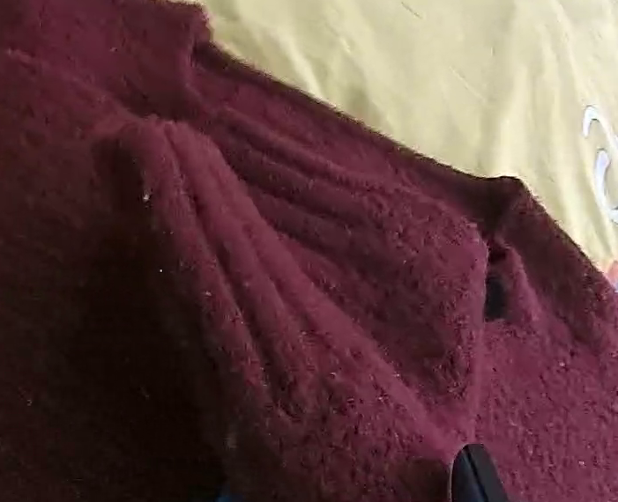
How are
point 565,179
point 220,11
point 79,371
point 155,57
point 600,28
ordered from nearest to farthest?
point 79,371, point 155,57, point 220,11, point 565,179, point 600,28

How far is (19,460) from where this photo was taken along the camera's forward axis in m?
0.123

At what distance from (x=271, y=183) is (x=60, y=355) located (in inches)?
3.71

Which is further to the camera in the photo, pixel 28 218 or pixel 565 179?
pixel 565 179

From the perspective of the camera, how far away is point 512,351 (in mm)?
225

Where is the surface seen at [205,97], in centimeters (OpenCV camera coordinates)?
(-4.1, -6.1, 20.6)

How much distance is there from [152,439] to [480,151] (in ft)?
0.767

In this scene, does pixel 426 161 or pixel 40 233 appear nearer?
pixel 40 233

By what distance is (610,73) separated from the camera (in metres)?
0.496

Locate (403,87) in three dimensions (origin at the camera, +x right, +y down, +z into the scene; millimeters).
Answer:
(50, -91, 286)

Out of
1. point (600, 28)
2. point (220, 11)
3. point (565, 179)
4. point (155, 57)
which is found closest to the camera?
point (155, 57)

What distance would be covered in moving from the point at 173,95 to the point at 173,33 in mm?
32

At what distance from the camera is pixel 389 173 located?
0.234m

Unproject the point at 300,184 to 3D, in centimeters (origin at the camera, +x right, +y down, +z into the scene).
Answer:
(-0.3, -2.4, 19.3)

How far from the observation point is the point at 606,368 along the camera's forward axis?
0.817 ft

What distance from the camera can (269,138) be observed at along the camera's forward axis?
0.662ft

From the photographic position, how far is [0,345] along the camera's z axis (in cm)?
13.1

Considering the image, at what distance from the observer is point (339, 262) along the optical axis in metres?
0.183

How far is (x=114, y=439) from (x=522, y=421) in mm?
166

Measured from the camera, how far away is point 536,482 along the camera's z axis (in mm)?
201

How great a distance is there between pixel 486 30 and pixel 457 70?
84 mm

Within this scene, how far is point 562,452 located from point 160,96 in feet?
0.752

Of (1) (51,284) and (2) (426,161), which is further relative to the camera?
(2) (426,161)
